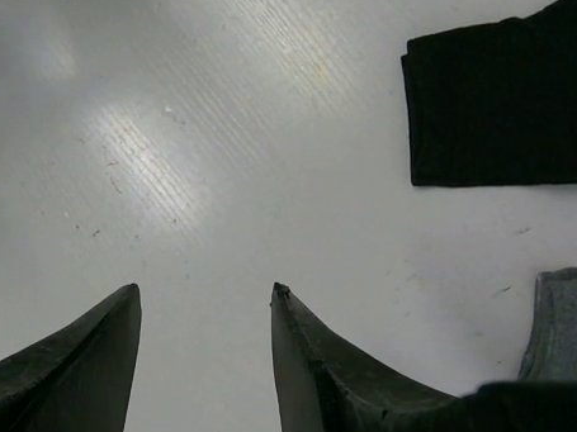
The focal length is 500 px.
The sideways direction that takes the gripper away from the soft black fabric sock at column 511, row 99 is left.
to line up with the gripper, the grey sock at column 573, row 338 should go in the frame to the left.
The grey sock at column 573, row 338 is the target; the vertical direction the soft black fabric sock at column 511, row 99 needs to travel in the image is down.
